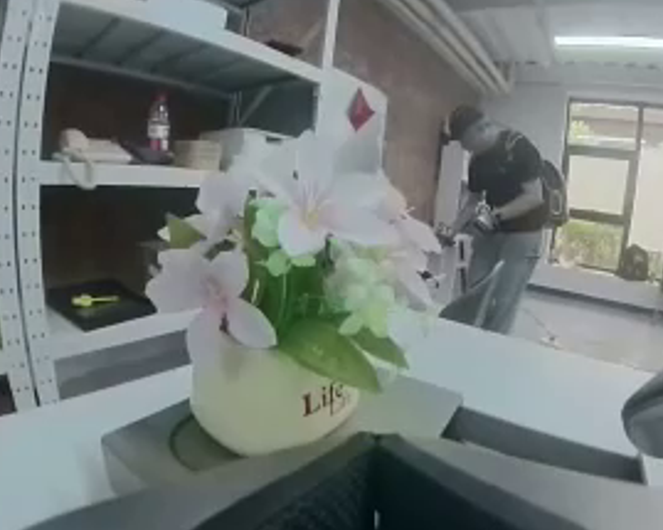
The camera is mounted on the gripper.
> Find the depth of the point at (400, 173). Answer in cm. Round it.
approximately 315 centimeters
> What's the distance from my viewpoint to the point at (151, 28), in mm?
approximately 893 millimeters
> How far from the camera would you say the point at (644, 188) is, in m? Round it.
approximately 3.52 meters
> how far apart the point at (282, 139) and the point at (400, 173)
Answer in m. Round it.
approximately 2.09 meters
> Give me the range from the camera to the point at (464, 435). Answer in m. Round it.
approximately 0.31 meters
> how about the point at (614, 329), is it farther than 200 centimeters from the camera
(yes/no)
yes
